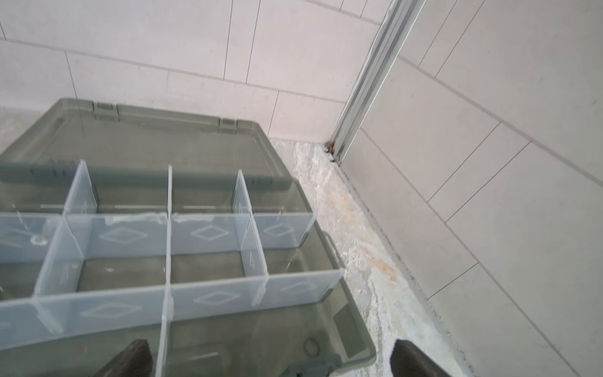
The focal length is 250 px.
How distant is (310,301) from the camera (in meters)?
0.249

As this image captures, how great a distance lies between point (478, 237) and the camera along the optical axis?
0.310 meters

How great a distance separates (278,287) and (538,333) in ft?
0.831

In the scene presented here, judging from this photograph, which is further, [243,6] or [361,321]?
[243,6]

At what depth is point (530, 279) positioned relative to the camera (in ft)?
0.873

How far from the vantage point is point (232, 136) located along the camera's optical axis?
42.9cm

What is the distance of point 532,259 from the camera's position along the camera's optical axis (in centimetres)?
26.8

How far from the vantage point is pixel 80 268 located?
191mm

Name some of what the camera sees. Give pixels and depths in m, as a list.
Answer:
- containers (203, 266): 0.240 m

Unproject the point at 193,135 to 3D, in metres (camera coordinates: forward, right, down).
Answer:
(0.390, -0.179, -0.079)

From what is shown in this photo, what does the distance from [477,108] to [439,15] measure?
0.153 m

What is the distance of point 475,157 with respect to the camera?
332 millimetres

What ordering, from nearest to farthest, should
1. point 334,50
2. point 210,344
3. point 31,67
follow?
point 210,344
point 31,67
point 334,50

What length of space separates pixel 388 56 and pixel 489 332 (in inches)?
15.91

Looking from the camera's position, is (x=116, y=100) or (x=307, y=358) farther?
(x=116, y=100)

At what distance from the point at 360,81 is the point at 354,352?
0.438 m

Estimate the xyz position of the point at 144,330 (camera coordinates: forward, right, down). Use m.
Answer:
(0.179, -0.129, 0.109)

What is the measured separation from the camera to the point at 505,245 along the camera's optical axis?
288mm
